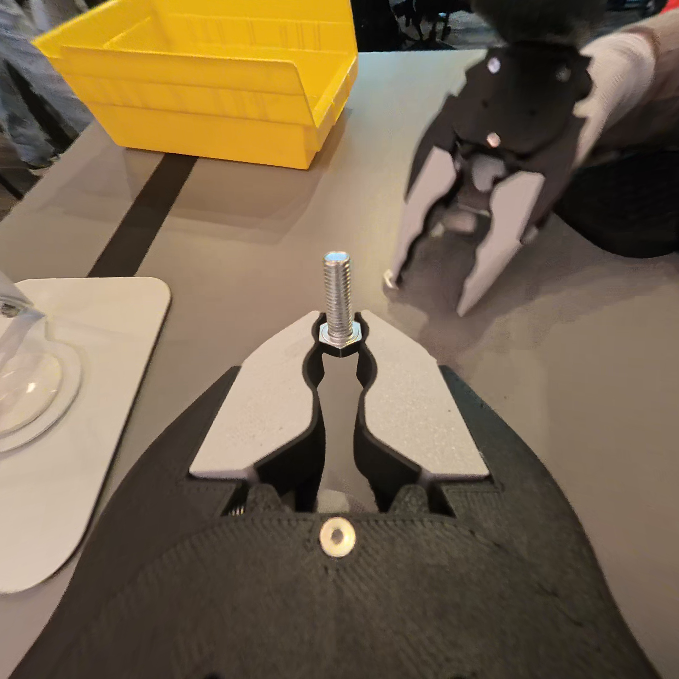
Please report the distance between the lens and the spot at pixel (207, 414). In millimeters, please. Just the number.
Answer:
77
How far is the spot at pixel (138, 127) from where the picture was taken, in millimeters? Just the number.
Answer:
341
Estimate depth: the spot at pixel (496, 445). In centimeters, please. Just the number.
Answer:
6.8
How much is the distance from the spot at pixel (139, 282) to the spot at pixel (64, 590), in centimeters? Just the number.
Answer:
22.2
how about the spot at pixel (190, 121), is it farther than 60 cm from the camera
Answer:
No.
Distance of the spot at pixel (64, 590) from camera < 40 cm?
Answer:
Yes.
